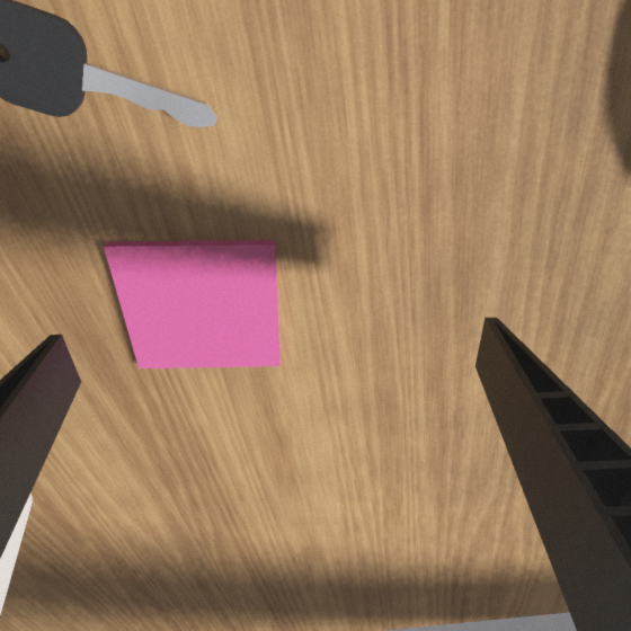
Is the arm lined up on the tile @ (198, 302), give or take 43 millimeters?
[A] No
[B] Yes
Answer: B
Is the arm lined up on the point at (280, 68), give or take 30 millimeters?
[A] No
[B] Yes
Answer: A
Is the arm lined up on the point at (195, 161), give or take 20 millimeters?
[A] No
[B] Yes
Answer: A
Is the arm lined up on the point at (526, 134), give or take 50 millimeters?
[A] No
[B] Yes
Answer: A
